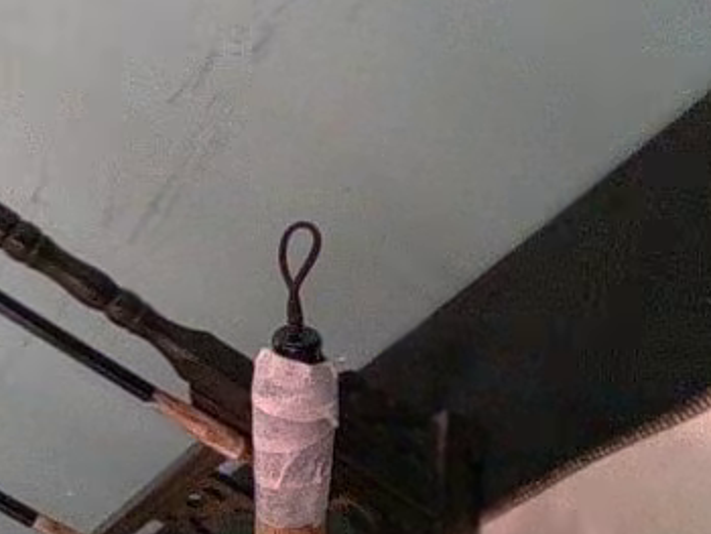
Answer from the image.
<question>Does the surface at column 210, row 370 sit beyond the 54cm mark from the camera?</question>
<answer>no</answer>
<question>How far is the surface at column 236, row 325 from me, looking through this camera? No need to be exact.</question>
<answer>49cm</answer>
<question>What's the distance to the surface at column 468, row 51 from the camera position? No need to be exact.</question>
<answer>37cm</answer>
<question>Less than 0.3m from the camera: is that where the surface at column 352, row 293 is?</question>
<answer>no</answer>
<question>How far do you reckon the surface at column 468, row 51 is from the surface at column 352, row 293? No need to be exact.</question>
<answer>15cm</answer>
